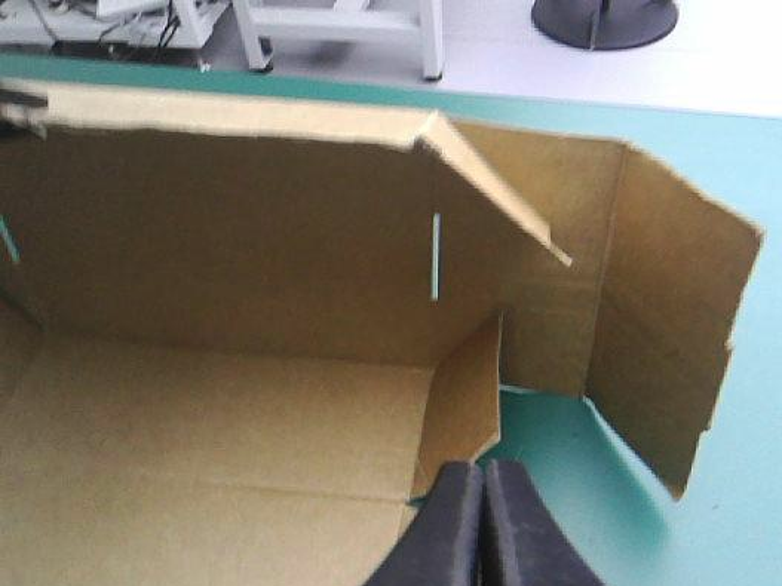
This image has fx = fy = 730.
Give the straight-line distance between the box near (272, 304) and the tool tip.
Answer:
345 millimeters.
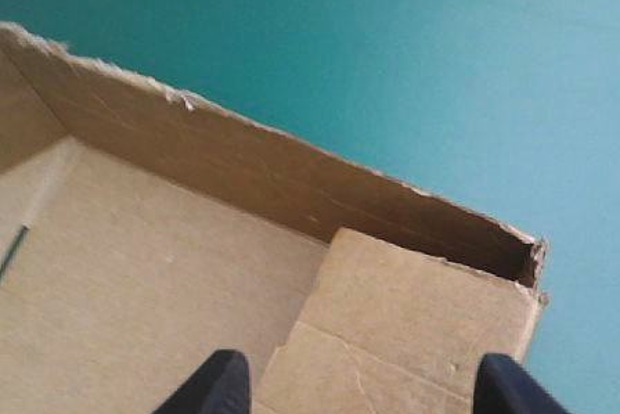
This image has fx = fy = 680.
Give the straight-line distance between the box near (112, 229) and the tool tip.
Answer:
304 millimeters.
